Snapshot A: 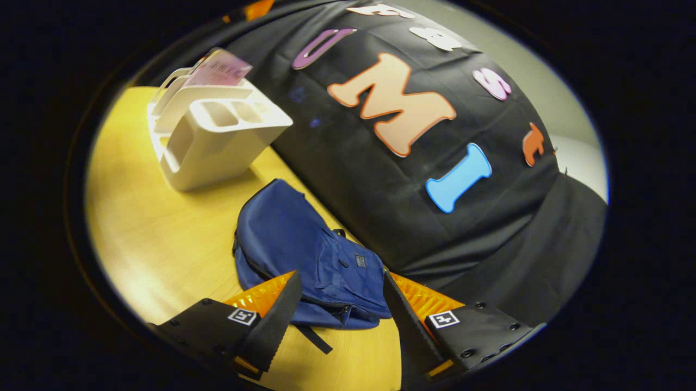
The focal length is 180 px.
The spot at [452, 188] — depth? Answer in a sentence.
The spot at [452, 188] is at a depth of 22.2 inches.
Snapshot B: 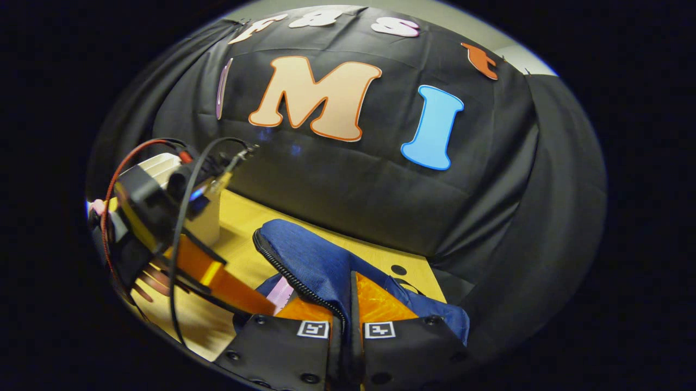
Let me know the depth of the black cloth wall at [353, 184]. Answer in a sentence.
Measured from the camera, the black cloth wall at [353, 184] is 20.8 inches away.
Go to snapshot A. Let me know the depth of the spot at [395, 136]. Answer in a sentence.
The spot at [395, 136] lies at roughly 21.0 inches from the camera.
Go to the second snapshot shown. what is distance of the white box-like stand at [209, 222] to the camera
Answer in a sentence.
The estimated depth of the white box-like stand at [209, 222] from the camera is 12.2 inches.
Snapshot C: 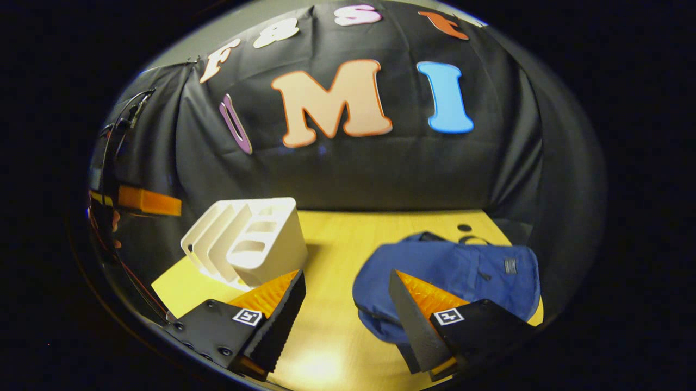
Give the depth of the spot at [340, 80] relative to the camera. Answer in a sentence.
The image puts the spot at [340, 80] at a depth of 16.9 inches.
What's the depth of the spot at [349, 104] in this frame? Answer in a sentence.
The depth of the spot at [349, 104] is 18.7 inches.
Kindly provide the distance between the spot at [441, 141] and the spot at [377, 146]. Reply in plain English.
Straight-line distance, the spot at [441, 141] to the spot at [377, 146]: 8.6 inches.
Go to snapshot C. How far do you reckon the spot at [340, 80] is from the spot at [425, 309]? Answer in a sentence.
The Euclidean distance from the spot at [340, 80] to the spot at [425, 309] measures 24.4 inches.
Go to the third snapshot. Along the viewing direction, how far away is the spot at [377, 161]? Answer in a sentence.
Looking through the camera, the spot at [377, 161] is about 22.3 inches away.
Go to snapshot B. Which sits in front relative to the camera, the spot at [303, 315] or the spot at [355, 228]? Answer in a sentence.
Comparing the spot at [303, 315] with the spot at [355, 228], the nearer to the camera is the spot at [303, 315].
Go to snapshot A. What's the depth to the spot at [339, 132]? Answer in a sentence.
The depth of the spot at [339, 132] is 21.9 inches.
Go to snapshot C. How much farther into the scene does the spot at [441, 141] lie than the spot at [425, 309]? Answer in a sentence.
Compared with the spot at [425, 309], the spot at [441, 141] is farther from the lens by 16.1 inches.
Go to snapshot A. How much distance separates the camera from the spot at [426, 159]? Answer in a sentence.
From the look of it, the spot at [426, 159] is 21.5 inches from the camera.
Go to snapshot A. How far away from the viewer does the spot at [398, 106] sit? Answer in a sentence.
Relative to the camera, the spot at [398, 106] sits at a depth of 19.2 inches.
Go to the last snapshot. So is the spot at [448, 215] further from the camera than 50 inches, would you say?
no
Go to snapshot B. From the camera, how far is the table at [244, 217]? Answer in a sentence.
Seen from the camera, the table at [244, 217] lies at a depth of 19.6 inches.
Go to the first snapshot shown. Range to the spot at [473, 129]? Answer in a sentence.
The spot at [473, 129] has a depth from the camera of 18.8 inches.
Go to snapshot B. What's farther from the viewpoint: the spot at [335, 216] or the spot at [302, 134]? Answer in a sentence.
Of the spot at [335, 216] and the spot at [302, 134], the camera is farther from the spot at [335, 216].
